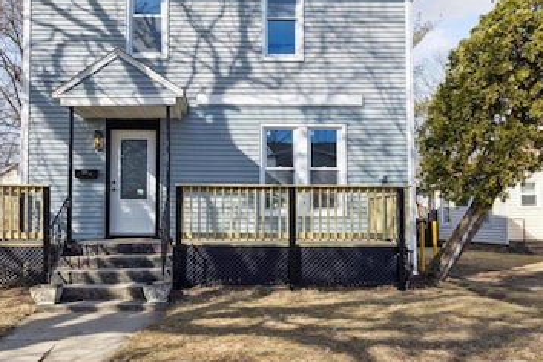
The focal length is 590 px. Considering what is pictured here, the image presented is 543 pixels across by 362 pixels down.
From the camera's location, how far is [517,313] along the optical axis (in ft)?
24.8

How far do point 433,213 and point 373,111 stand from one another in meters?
7.33

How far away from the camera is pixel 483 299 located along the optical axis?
8.49 meters

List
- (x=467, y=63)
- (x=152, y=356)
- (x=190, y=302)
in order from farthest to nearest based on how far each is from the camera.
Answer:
(x=467, y=63)
(x=190, y=302)
(x=152, y=356)

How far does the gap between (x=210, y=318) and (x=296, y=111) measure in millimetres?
5003

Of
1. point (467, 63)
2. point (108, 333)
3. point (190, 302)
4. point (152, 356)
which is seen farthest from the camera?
point (467, 63)

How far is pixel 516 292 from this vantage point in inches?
382

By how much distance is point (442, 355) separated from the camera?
18.5 ft

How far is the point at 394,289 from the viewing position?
9.31 metres

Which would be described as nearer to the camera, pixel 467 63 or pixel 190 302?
pixel 190 302

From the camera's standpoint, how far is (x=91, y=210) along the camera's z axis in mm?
10305

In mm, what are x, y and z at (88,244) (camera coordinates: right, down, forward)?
(-3018, 1044, 9519)

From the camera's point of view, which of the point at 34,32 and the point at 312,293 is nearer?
the point at 312,293

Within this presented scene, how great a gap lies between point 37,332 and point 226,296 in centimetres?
268

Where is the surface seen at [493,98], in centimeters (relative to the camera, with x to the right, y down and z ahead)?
(345, -131, 951)

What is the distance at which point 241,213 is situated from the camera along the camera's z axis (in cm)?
924

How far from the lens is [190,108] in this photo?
1061 cm

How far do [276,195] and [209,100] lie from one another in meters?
2.51

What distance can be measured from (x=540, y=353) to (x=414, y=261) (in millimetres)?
5096

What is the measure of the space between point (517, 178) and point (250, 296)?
15.2 feet

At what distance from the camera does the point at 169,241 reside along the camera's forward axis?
9194 mm

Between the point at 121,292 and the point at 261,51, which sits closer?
the point at 121,292

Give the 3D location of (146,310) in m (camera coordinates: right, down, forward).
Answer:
(-1.63, 1.67, 7.63)
